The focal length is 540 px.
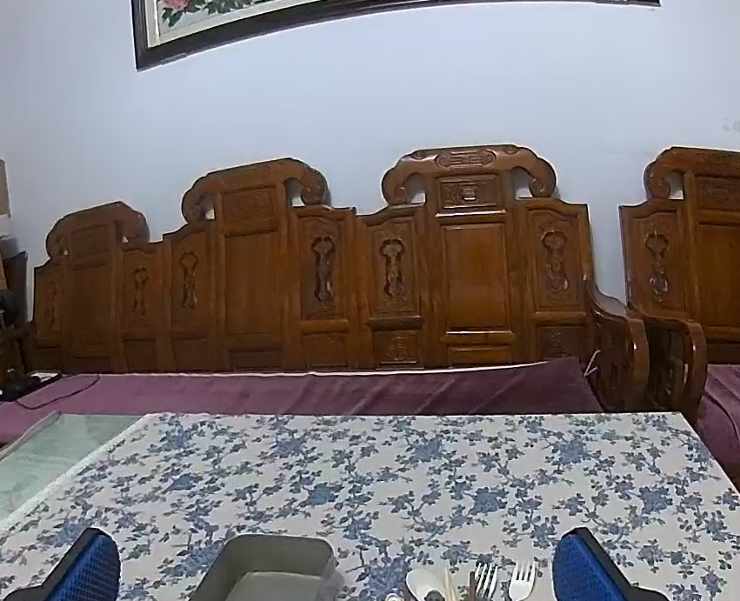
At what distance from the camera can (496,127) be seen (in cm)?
155.3

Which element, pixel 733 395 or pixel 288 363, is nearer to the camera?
pixel 733 395

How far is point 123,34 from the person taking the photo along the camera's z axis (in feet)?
5.76

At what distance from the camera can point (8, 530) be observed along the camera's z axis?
0.62m

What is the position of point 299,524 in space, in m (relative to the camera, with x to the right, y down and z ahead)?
(-0.089, 0.285, 0.638)

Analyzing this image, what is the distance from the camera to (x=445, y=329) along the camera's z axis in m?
1.57

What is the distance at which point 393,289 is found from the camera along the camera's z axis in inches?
63.73

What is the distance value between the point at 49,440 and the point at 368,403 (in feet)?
2.50

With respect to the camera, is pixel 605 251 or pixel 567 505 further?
pixel 605 251

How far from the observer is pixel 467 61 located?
1.53 m

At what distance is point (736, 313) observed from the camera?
4.468 ft

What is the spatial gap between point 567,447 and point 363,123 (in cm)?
121.3

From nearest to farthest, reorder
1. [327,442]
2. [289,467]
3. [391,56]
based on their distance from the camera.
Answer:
[289,467]
[327,442]
[391,56]

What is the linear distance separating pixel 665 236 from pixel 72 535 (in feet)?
5.35

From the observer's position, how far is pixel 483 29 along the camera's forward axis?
4.930 feet

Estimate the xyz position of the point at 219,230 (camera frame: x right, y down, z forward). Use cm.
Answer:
(-50.5, -24.5, 176.6)

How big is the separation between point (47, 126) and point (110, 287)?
812 millimetres

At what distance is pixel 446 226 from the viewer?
1.59m

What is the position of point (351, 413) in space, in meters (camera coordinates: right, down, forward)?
(-0.043, 0.271, 1.268)

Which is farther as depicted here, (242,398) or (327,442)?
(242,398)

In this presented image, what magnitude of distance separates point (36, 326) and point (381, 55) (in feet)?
5.63

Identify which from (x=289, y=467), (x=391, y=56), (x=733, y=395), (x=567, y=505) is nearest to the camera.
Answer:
(x=567, y=505)

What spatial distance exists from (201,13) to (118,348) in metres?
1.28
